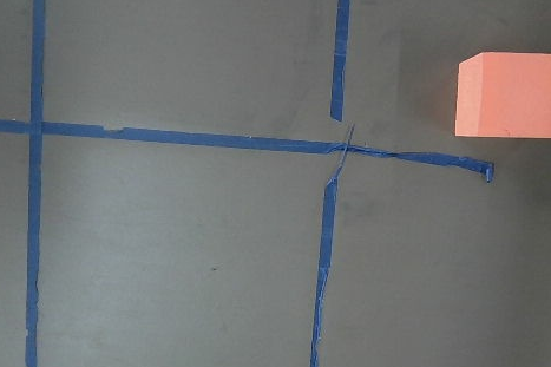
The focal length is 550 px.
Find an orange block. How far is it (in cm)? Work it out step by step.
Position in the image: (509, 90)
Edges: (508, 136), (510, 53)
Size in pixels = sqrt((510 - 508)^2 + (136 - 53)^2) = 83 px
Physical size ≈ 5.9 cm
Depth = focal length * physical size / size in pixels = 550 * 5.9 / 83 = 39.1 cm
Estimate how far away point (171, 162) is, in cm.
45.2
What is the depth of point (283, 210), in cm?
45.9
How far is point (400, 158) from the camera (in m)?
0.457
